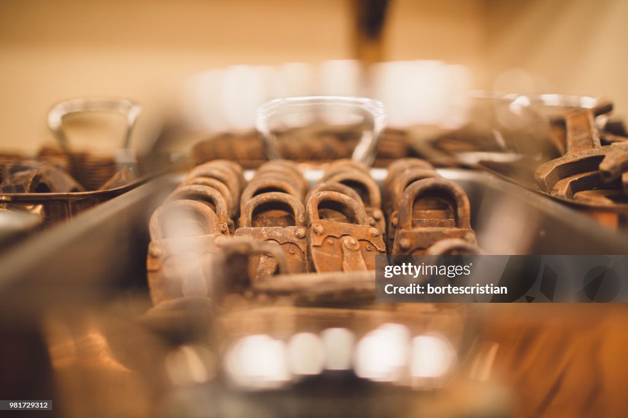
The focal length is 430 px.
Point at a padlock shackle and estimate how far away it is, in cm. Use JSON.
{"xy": [255, 250], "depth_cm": 29.7}
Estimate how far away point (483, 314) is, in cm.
29.2
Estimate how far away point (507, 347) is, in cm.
28.8
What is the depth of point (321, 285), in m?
0.29
